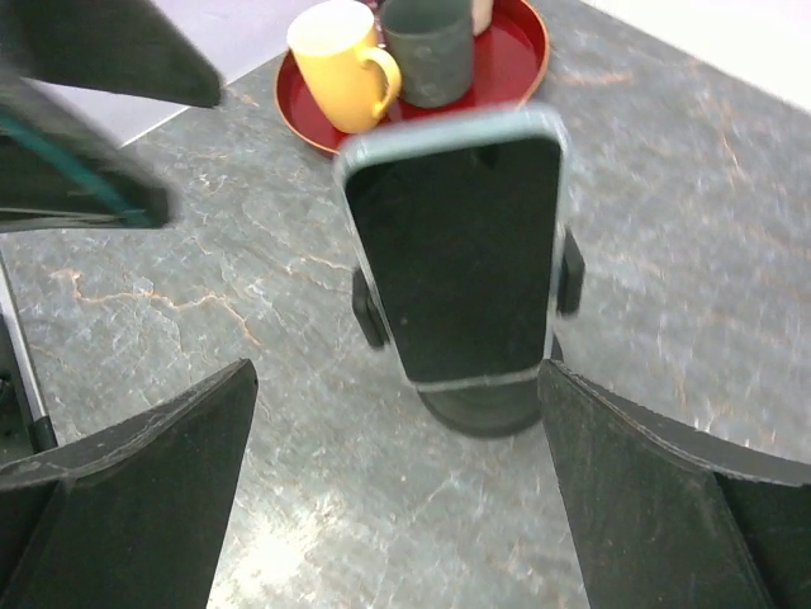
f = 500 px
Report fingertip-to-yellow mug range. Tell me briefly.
Around 38.8cm, I'd say.

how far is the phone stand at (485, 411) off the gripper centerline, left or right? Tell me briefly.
Maybe 6.0cm to the right.

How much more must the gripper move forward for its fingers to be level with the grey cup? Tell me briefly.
Looks like 39.7cm.

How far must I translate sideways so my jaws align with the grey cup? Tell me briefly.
My estimate is 4.5cm to the right.

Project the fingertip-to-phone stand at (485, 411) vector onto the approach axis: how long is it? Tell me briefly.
Approximately 8.7cm.

